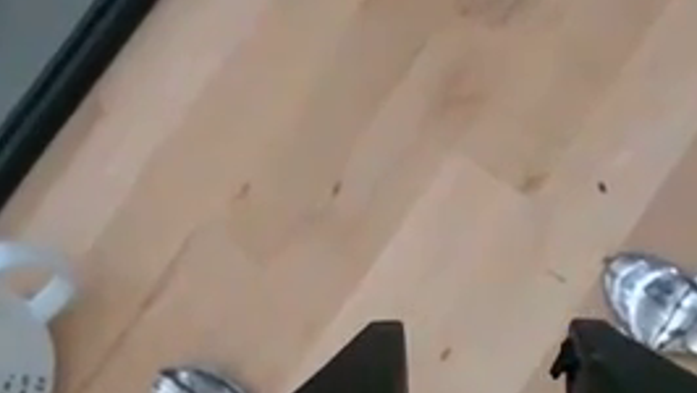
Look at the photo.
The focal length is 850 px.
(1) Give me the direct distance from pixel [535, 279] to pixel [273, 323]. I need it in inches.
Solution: 5.2 in
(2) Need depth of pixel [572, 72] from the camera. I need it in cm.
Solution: 40.9 cm
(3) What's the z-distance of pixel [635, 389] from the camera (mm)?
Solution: 81 mm
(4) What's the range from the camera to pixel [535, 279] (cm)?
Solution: 38.5 cm
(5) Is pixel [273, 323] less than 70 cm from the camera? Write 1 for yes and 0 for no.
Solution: 1
